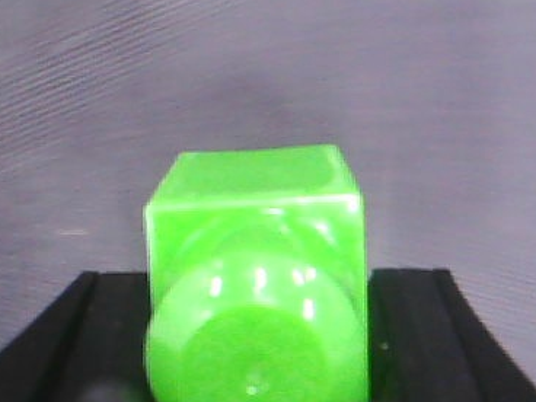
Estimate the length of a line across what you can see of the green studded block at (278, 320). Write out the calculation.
Physical size ≈ 2.8 cm
Opposite edges: (149, 324), (368, 318)
Apparent size = √((368 − 149)² + (324 − 318)²) = 219 px
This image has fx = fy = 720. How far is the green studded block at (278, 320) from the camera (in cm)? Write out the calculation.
Distance = focal length × physical size ÷ apparent size = 720 × 2.8 ÷ 219 = 9.2 cm
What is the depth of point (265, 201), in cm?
9.8
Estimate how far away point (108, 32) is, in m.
0.171
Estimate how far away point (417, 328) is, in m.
0.089
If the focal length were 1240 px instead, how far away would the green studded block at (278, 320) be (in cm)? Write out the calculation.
Distance = focal length × physical size ÷ apparent size = 1240 × 2.8 ÷ 219 = 15.9 cm
